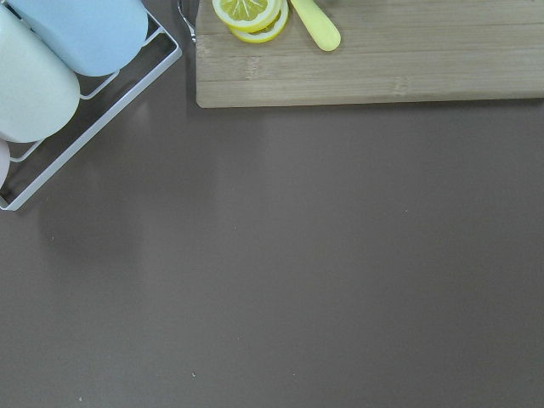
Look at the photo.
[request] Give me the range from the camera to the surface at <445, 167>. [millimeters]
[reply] 369 mm or so.
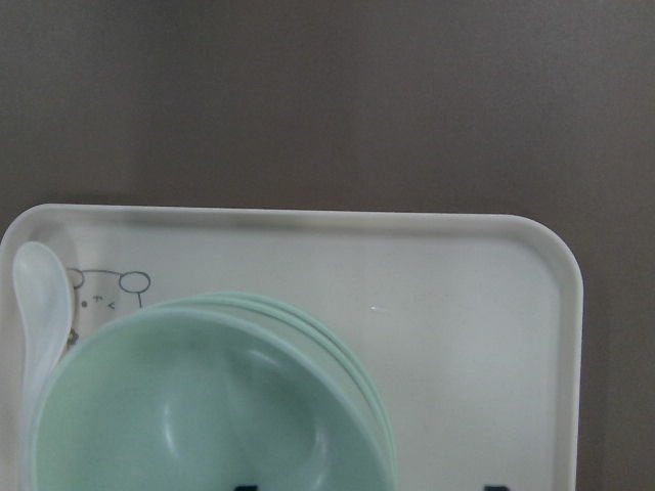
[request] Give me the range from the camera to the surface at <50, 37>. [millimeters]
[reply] 277 mm or so.
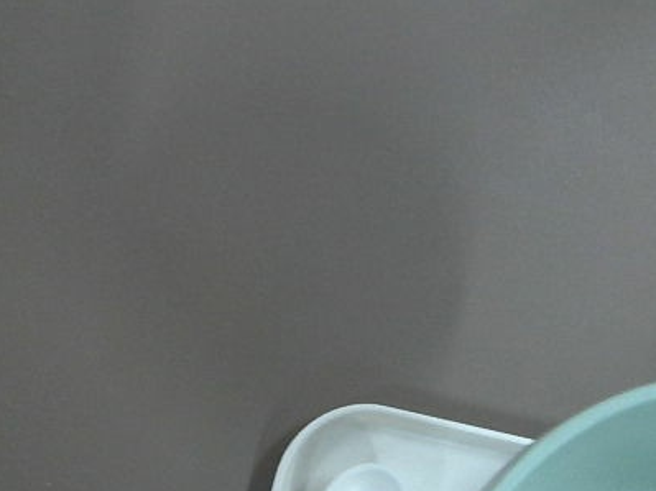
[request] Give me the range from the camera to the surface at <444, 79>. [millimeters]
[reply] 324 mm or so.
